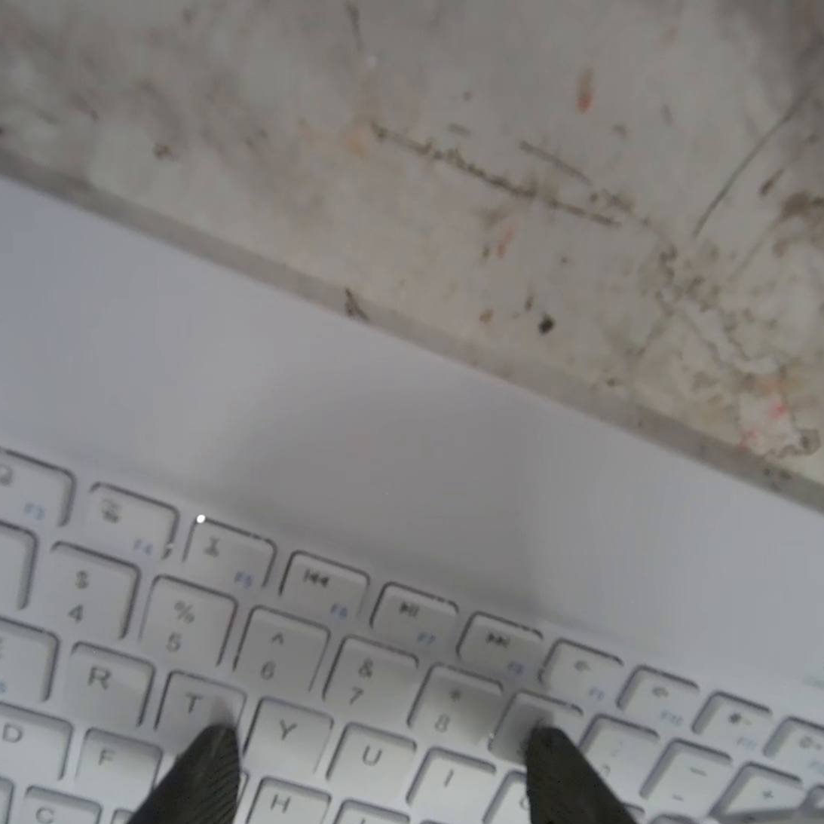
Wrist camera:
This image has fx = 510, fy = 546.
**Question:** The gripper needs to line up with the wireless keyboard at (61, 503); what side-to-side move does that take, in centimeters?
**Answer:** 5 cm left

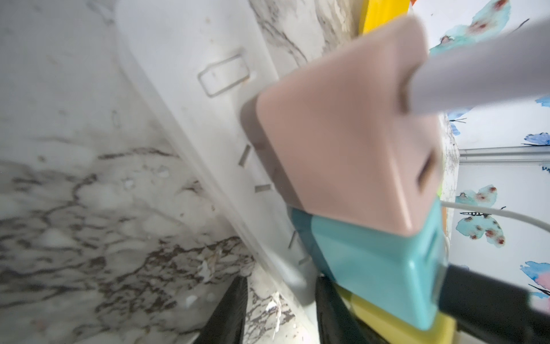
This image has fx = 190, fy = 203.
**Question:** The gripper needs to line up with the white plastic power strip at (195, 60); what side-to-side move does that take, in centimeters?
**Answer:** 3 cm left

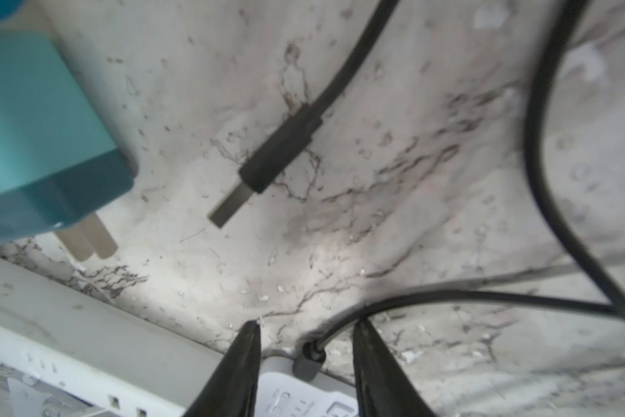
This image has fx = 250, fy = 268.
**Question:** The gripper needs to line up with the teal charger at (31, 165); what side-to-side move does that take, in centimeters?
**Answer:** 7 cm left

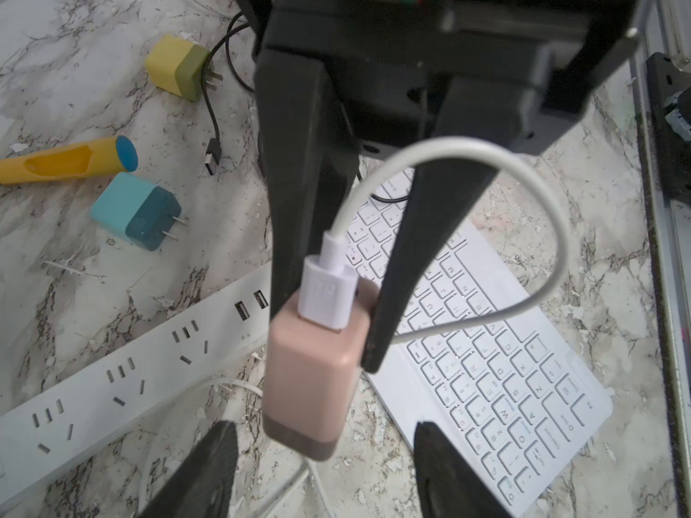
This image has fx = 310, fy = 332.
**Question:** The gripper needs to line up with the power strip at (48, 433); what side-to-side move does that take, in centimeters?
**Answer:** 16 cm left

